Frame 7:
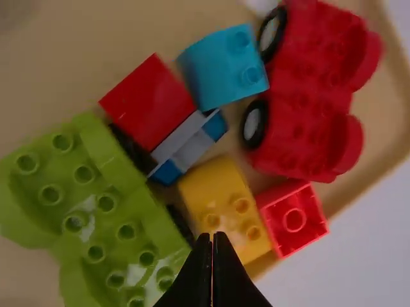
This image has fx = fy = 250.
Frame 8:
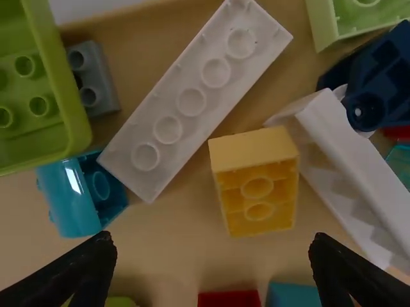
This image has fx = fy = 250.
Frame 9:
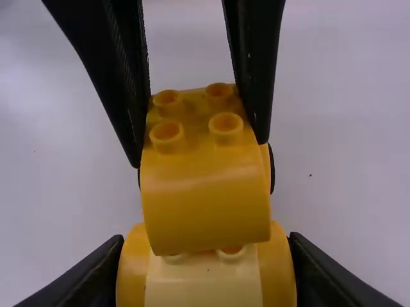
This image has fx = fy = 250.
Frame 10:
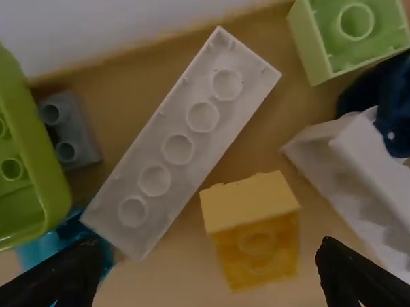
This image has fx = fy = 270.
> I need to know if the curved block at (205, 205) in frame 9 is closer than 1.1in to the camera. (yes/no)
no
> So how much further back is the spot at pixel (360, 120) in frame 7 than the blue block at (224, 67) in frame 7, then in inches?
My estimate is 2.0in.
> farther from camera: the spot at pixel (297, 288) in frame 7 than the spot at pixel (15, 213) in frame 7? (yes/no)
yes
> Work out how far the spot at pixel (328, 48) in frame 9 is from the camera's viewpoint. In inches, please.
Approximately 8.7in.
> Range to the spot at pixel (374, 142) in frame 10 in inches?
I'd estimate 3.3in.
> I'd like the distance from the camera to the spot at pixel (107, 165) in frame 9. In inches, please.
It's about 5.8in away.
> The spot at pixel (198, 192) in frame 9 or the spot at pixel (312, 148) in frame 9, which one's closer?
Pretty sure it's the spot at pixel (198, 192) in frame 9.
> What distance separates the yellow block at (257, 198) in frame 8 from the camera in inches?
About 4.1in.
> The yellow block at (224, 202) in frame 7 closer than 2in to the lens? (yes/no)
no
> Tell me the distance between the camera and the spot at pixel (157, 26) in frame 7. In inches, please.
Approximately 5.2in.
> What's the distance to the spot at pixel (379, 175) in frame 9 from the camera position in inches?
The camera is 5.1in from the spot at pixel (379, 175) in frame 9.
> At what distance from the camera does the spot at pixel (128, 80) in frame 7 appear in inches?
That's 4.1in.
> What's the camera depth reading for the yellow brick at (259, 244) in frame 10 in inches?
3.8in or so.
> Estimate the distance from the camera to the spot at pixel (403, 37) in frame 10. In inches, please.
Roughly 3.6in from the viewpoint.
